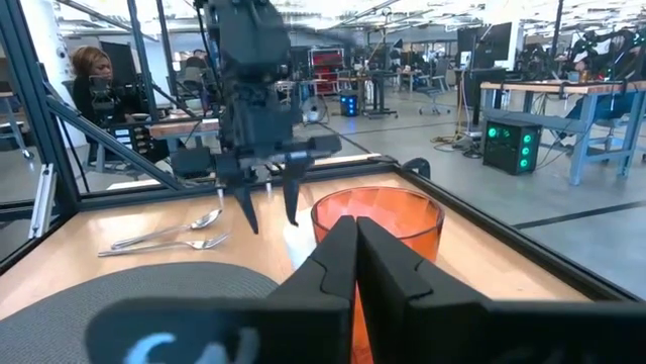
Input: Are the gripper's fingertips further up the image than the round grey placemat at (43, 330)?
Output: yes
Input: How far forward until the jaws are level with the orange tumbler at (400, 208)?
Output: 13.4 cm
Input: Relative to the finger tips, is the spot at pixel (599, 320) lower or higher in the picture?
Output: lower
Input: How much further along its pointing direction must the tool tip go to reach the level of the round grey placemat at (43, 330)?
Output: 18.4 cm
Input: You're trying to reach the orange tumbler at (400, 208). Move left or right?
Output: right
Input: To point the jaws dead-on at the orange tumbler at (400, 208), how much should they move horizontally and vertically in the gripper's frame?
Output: right 4.9 cm / down 5.3 cm
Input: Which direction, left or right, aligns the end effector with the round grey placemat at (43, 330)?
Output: left
